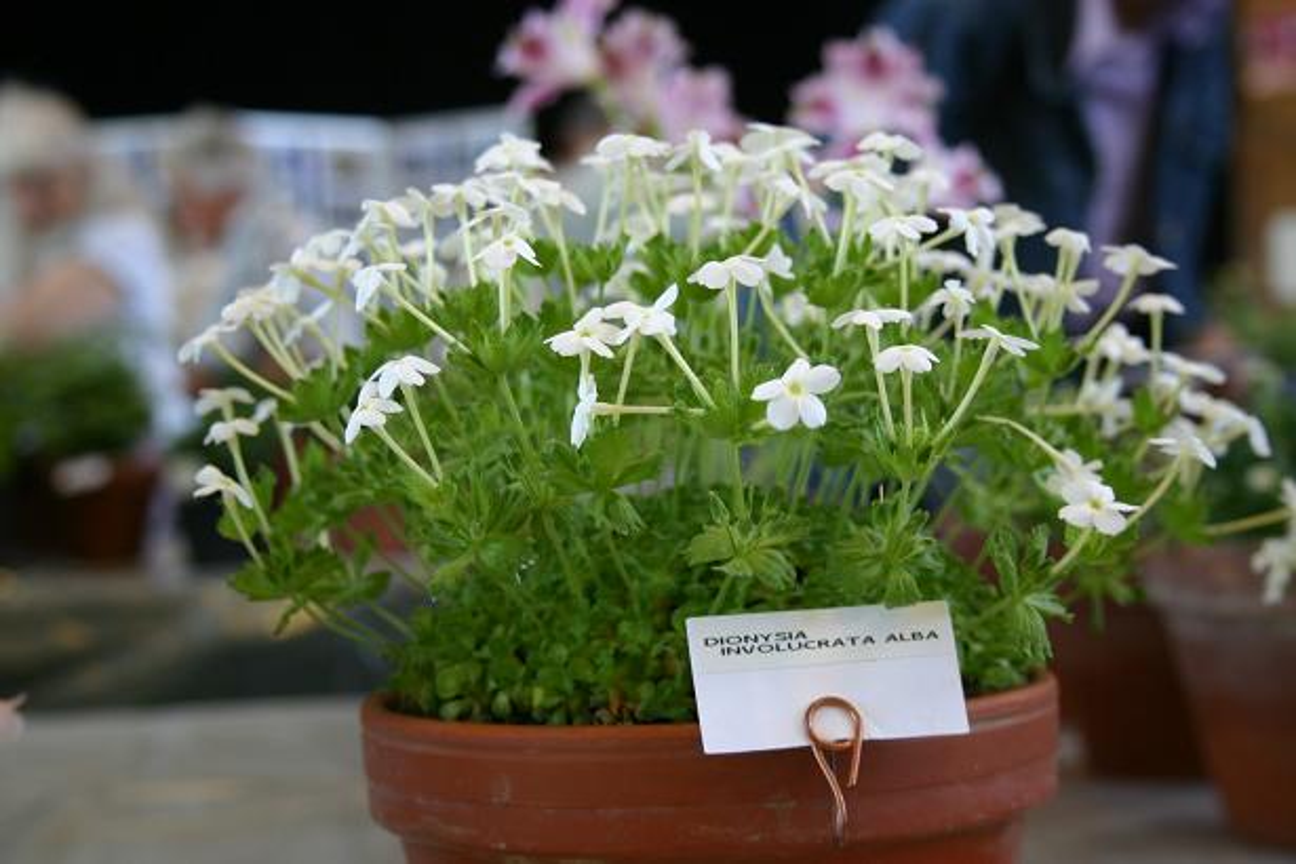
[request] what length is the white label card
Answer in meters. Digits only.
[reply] 0.057
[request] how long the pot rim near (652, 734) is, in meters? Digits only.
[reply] 0.152
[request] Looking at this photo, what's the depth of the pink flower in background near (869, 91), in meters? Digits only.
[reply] 0.891
